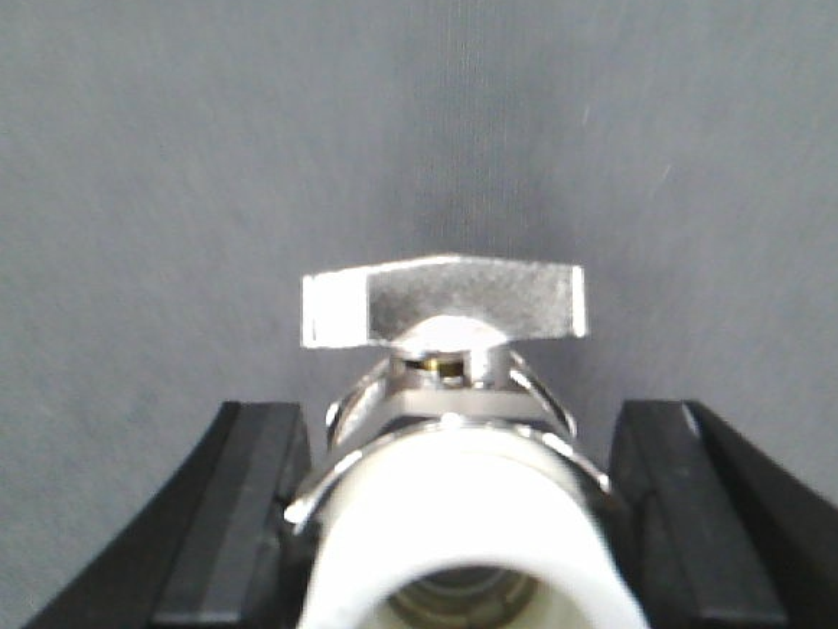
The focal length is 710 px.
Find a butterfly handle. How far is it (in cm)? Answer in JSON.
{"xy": [444, 303], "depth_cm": 10.9}
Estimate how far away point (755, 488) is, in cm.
8.5
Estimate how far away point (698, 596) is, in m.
0.073
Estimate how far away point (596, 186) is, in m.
0.325
